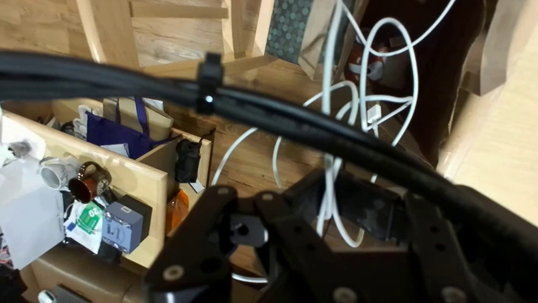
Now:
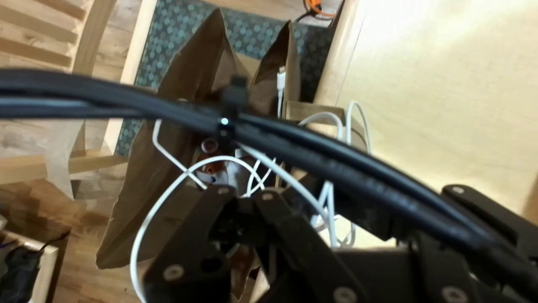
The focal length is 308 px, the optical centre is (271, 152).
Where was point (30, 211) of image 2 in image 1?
[183, 112]
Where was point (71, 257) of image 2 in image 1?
[219, 149]
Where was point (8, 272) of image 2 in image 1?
[180, 159]
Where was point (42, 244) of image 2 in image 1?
[199, 138]
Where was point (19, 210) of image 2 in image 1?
[175, 112]
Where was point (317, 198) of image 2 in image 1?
moved
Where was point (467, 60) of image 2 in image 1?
out of view
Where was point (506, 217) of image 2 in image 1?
on the gripper
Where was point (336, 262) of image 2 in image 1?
on the gripper
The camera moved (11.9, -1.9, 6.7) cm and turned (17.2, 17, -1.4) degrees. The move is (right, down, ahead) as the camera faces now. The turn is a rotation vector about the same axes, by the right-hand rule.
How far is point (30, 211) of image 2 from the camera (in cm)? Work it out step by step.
In image 1: (183, 112)
Lens distortion: small
With the camera's turn undone = (183, 112) rotated by (-17.2, -17, 1.4) degrees = (70, 203)
Parallax in x = 70 - 30 = 40 px
Pixels from centre = 70 - 271 = -201 px
Depth = (focal length × move right - pixels from centre × move ahead) / parallax = (308 × 11.9 - (-201) × 6.7) / 40 = (3665.2 - (-1346.7)) / 40 = 5011.9 / 40 = 125.3 cm
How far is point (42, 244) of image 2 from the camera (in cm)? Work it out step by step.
In image 1: (199, 138)
Lens distortion: small
With the camera's turn undone = (199, 138) rotated by (-17.2, -17, 1.4) degrees = (86, 234)
Parallax in x = 86 - 42 = 44 px
Pixels from centre = 86 - 271 = -185 px
Depth = (focal length × move right - pixels from centre × move ahead) / parallax = (308 × 11.9 - (-185) × 6.7) / 44 = (3665.2 - (-1239.5)) / 44 = 4904.7 / 44 = 111.5 cm
